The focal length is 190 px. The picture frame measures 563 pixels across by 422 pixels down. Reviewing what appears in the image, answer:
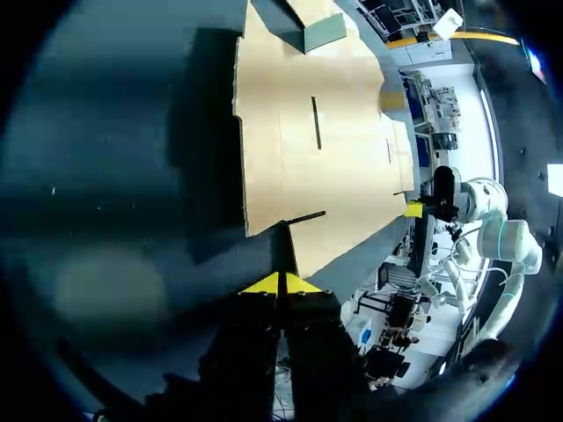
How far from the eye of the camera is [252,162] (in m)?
0.080

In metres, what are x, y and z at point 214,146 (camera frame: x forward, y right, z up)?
(0.082, -0.033, 0.029)

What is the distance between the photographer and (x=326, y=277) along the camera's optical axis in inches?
5.83

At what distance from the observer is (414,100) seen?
281.8cm

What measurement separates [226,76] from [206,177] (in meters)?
0.058

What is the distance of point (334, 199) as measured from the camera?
143 mm

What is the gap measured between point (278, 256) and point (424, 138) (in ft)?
14.772

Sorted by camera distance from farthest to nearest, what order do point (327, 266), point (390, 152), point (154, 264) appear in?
point (390, 152) → point (327, 266) → point (154, 264)

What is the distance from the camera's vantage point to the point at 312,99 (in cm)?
12.5

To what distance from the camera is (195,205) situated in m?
0.077

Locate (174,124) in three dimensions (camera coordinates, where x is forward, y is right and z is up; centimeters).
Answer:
(6.7, -4.9, 3.7)

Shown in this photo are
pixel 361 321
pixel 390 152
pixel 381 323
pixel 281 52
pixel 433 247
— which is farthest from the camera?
pixel 381 323

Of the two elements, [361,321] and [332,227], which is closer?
[332,227]

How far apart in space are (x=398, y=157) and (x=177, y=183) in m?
0.340

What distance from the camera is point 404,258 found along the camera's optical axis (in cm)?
122.2

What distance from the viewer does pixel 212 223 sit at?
83mm

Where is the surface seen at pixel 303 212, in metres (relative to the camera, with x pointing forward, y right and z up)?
(0.118, 0.013, -0.004)

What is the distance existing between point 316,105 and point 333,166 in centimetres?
5.1

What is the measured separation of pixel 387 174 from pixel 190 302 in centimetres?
27.4

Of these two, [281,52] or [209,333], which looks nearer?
[209,333]

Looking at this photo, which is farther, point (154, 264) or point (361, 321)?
point (361, 321)

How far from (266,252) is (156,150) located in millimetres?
79

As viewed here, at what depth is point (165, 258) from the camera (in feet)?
0.223
